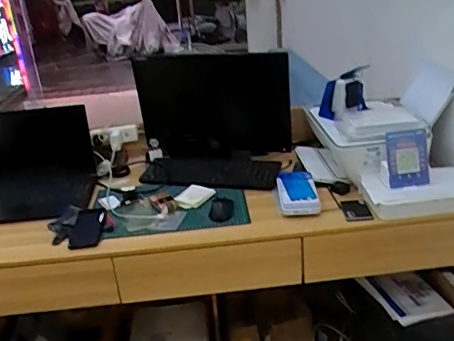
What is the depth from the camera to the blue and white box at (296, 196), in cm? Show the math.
Opposite edges: (277, 198), (319, 199)
Real size parallel to the image plane ≈ 11.8 cm
Apparent size = √((319 - 277)² + (199 - 198)²) = 42 px
Focal length ≈ 480 px
Depth = focal length · real size / apparent size = 480 · 11.8 / 42 = 134.9 cm
